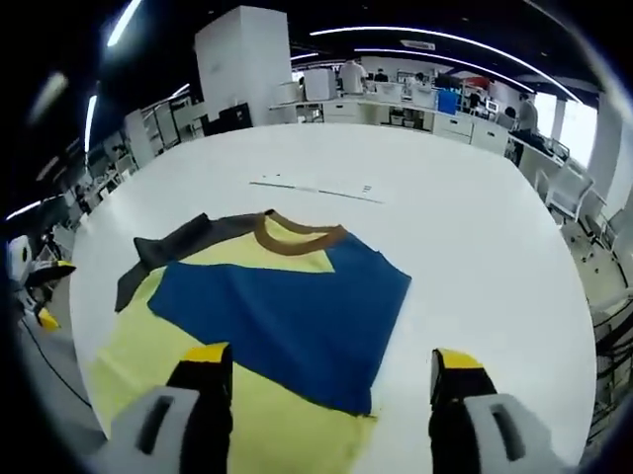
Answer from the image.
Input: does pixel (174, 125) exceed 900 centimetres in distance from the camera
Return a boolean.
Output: false
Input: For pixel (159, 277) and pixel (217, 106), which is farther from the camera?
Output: pixel (217, 106)
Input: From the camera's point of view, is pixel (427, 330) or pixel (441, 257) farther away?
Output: pixel (441, 257)
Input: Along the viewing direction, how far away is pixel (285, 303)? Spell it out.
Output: twenty-one centimetres
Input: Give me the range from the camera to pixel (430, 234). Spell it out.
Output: twenty-seven centimetres
